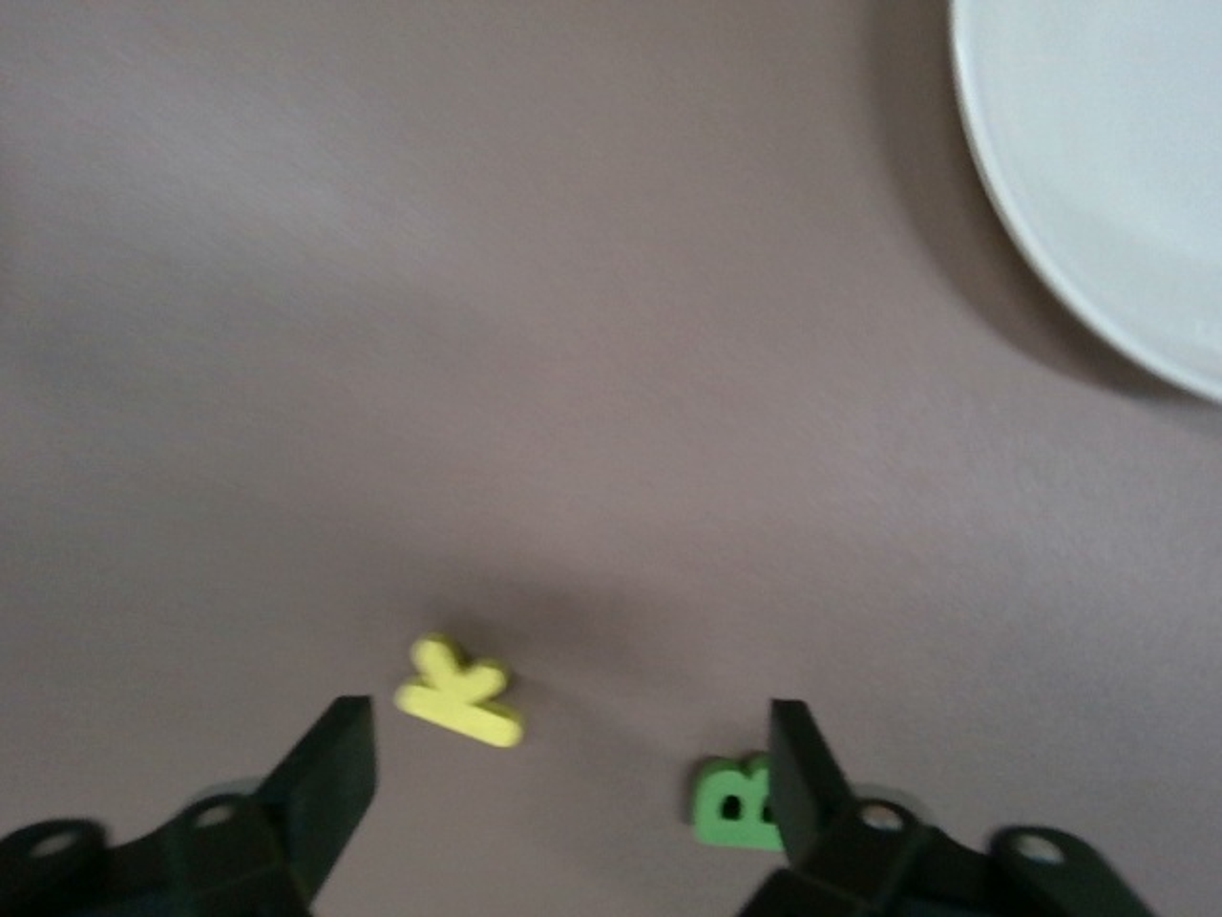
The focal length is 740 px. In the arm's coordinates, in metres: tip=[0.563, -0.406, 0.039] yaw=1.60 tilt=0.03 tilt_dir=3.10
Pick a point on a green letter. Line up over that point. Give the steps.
Green letter: pixel (732, 803)
Where the gripper would land: (581, 675)
Error right in the image ≈ 0.042 m
Error up in the image ≈ -0.037 m
Image right, in the arm's axes = (cos(yaw), sin(yaw)) = (cos(1.60), sin(1.60)) = (-0.029, 1.000)
Image up, in the arm's axes = (-sin(yaw), cos(yaw)) = (-1.000, -0.029)
Move = error right × image right + error up × image up = 0.042 × (-0.029, 1.000) + (-0.037) × (-1.000, -0.029) = (0.036, 0.043) m
New position = tip + move = (0.563, -0.406) + (0.036, 0.043) = (0.599, -0.363) m
Distance to move = √(0.036² + 0.043²) = 0.056 m
Already lined up (within 0.02 m)? 0.056 ≥ 0.02, so no
